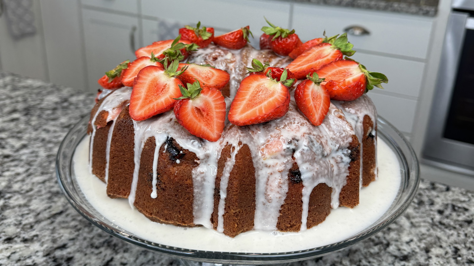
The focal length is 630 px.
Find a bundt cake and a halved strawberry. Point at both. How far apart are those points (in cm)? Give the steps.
Bundt cake: pixel (239, 158), depth ≈ 53.2 cm
Halved strawberry: pixel (349, 79), depth ≈ 57.3 cm
Gap across the image ≈ 12.2 cm
Depth gap = 57.3 − 53.2 = 4.1 cm
Straight-line distance = √(gap across the image² + depth gap²) = √(12.2² + 4.1²) = 12.9 cm
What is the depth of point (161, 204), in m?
0.550
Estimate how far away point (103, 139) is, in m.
0.599
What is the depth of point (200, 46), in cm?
65.7
